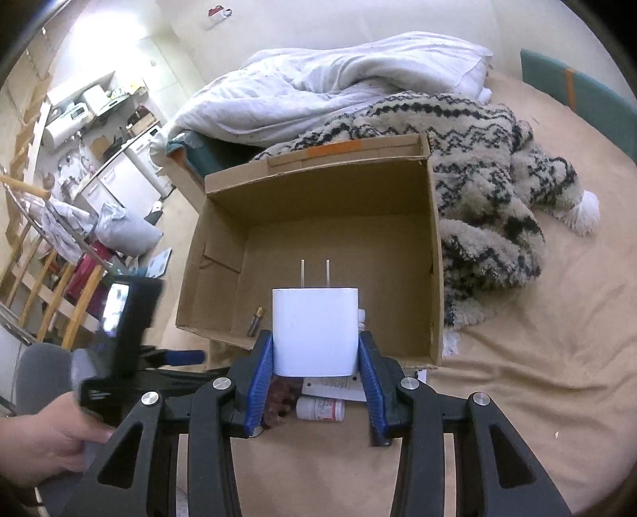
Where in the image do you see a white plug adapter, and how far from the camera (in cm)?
(314, 332), 10.8 cm

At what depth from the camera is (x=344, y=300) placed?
0.111 metres

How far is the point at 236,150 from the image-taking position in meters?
0.661

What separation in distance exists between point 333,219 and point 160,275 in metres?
1.490

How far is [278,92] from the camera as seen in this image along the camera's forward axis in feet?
2.097

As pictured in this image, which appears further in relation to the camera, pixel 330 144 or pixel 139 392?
pixel 330 144

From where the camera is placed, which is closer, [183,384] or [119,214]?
[183,384]

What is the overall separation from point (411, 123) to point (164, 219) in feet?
7.654

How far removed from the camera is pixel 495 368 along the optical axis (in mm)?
189

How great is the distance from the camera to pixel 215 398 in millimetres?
67

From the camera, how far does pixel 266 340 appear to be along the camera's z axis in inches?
4.10

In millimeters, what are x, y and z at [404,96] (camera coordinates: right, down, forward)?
(177, -364, 375)

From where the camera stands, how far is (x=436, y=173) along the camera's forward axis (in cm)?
30.6

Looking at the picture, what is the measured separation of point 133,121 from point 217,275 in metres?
3.185

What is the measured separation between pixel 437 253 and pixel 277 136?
53.9cm

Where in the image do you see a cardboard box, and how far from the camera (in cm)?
[436,254], 18.0 cm

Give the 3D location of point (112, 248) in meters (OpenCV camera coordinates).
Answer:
(-1.644, -0.223, 1.453)

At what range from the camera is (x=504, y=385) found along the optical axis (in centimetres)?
17.7

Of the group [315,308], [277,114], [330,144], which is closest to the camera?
[315,308]
